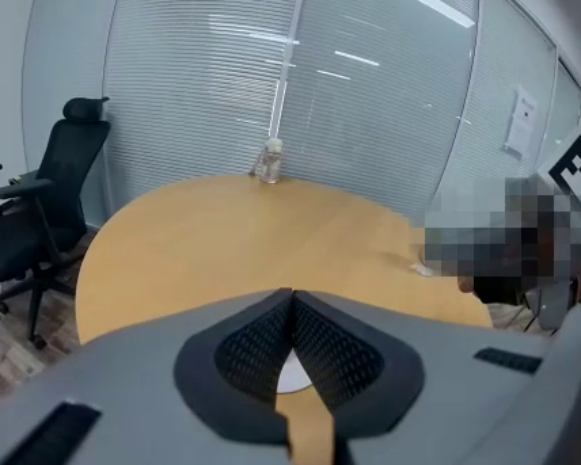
Input: How far is point (283, 132) from me, looking through this camera, in cm? No need to be exact. Number only.
Output: 91
Input: Would point (306, 248) be farther from the viewpoint than point (414, 122)? Answer yes or no.
Output: no
Input: camera to point (293, 185) distance pls
Answer in cm. No need to be exact. Number only.
Output: 84
Input: If I'm looking through this camera, how far away is point (367, 82), in cm? No need to be exact. Number only.
Output: 78
Input: ok so point (428, 288) and point (448, 95), which one is further away from the camera in this shot
Output: point (448, 95)
